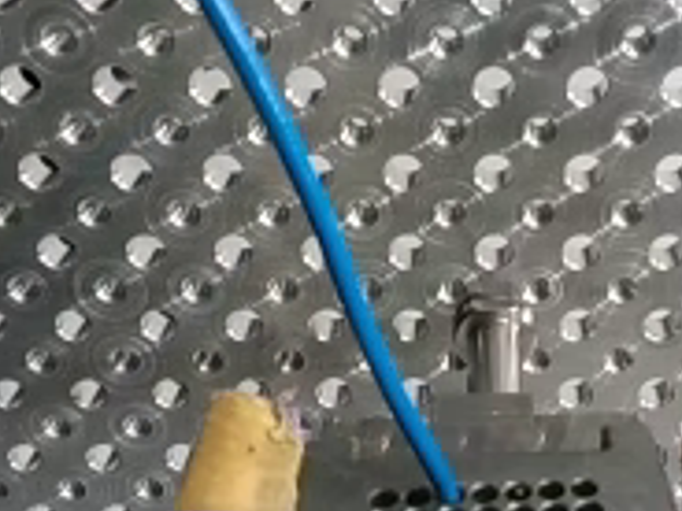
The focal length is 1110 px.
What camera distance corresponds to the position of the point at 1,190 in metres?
0.258

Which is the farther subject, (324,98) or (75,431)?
(75,431)

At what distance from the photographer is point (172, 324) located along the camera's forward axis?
271mm

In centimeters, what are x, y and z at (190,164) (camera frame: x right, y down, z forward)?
(-3.2, -2.0, 24.9)

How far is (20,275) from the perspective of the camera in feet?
0.883

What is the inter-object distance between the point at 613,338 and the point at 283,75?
0.098 m

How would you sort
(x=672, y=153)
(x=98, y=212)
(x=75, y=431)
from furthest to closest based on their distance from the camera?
1. (x=75, y=431)
2. (x=98, y=212)
3. (x=672, y=153)

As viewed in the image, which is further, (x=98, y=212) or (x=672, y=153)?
(x=98, y=212)

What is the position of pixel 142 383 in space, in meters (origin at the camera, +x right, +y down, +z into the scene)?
(-0.048, 0.031, 0.280)

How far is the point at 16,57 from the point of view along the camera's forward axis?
0.795 ft

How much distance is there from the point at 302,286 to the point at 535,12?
0.273 feet

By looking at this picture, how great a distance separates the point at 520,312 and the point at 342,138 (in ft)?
0.190

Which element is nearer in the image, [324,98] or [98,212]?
[324,98]

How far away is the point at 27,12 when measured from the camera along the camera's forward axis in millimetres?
237

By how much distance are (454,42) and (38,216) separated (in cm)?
10.1

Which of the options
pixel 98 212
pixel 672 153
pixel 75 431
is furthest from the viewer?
pixel 75 431

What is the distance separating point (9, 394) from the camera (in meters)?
0.286

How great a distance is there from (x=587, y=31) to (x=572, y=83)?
0.037 feet

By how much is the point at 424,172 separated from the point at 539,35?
0.039 m

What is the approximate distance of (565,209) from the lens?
244 mm

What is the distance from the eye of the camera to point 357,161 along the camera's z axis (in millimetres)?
245

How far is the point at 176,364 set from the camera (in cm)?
27.6

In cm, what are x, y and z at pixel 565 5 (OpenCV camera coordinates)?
(4.5, -5.1, 22.2)
